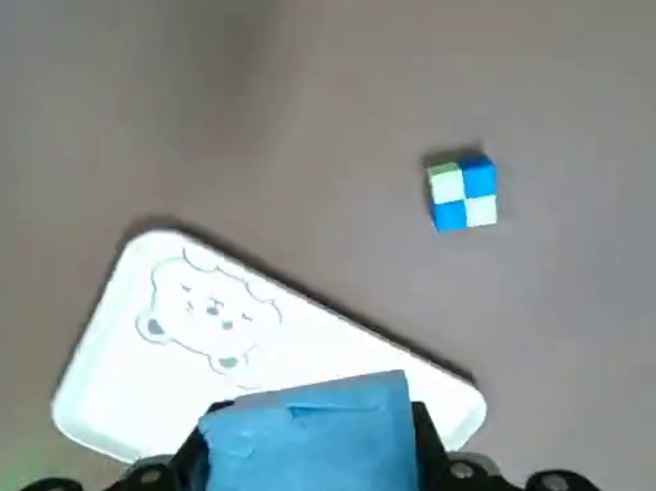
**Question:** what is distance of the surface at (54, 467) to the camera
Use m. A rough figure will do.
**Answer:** 0.45 metres

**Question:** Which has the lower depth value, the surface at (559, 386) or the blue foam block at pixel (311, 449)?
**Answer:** the blue foam block at pixel (311, 449)

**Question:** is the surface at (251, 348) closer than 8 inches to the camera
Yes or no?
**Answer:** no

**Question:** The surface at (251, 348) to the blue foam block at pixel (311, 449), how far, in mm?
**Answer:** 267 millimetres

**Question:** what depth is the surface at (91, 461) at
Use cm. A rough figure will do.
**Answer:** 45 centimetres

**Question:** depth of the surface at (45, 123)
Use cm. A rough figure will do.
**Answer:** 33 centimetres

